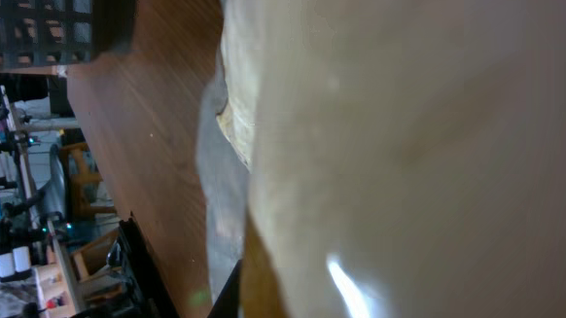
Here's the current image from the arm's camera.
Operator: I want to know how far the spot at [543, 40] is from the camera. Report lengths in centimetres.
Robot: about 10.1 centimetres
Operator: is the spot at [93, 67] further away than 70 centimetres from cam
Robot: no
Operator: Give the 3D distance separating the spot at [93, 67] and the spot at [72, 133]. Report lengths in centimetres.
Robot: about 249.7 centimetres
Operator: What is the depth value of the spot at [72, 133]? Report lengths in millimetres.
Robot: about 2540 millimetres
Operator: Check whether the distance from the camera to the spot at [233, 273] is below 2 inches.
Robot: no
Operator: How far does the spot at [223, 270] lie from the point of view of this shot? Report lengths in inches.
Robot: about 11.0 inches
